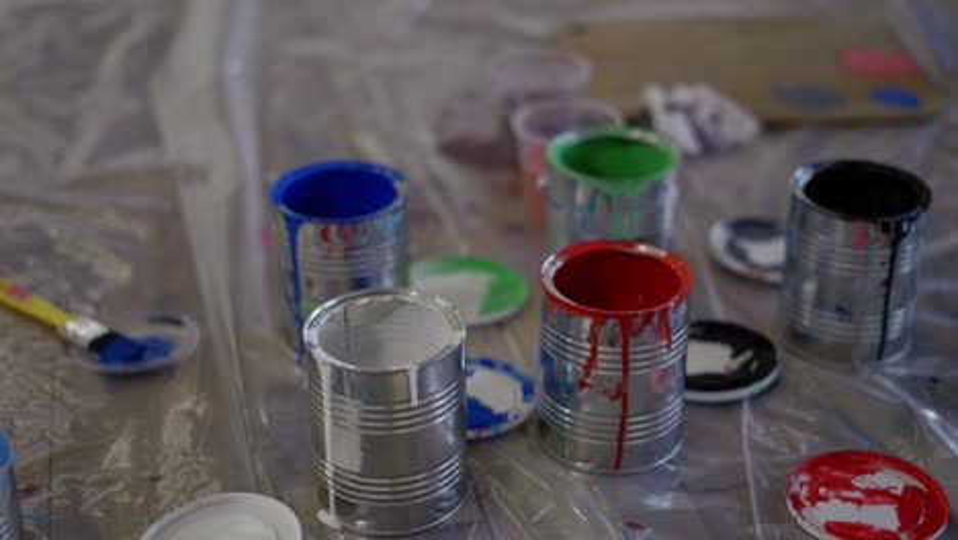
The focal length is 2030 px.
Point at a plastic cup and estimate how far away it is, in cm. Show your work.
Location: (543, 131)
Edges: (527, 217), (578, 99)
Apparent size = √((578 − 527)² + (217 − 99)²) = 129 px
Actual size ≈ 10.7 cm
Depth = focal length × actual size ÷ apparent size = 2030 × 10.7 ÷ 129 = 168.4 cm
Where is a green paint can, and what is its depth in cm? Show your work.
Location: (611, 187)
Edges: (549, 191), (674, 181)
Apparent size = √((674 − 549)² + (191 − 181)²) = 125 px
Actual size ≈ 9.4 cm
Depth = focal length × actual size ÷ apparent size = 2030 × 9.4 ÷ 125 = 152.7 cm
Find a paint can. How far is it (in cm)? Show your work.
Location: (387, 410)
Edges: (383, 289), (392, 532)
Apparent size = √((392 − 383)² + (532 − 289)²) = 243 px
Actual size ≈ 15.4 cm
Depth = focal length × actual size ÷ apparent size = 2030 × 15.4 ÷ 243 = 128.7 cm
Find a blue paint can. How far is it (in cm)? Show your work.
Location: (338, 234)
Edges: (287, 334), (373, 164)
Apparent size = √((373 − 287)² + (334 − 164)²) = 191 px
Actual size ≈ 13.5 cm
Depth = focal length × actual size ÷ apparent size = 2030 × 13.5 ÷ 191 = 143.5 cm
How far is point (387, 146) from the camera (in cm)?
179.4
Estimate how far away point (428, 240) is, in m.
1.645
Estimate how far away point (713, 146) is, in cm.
177.2
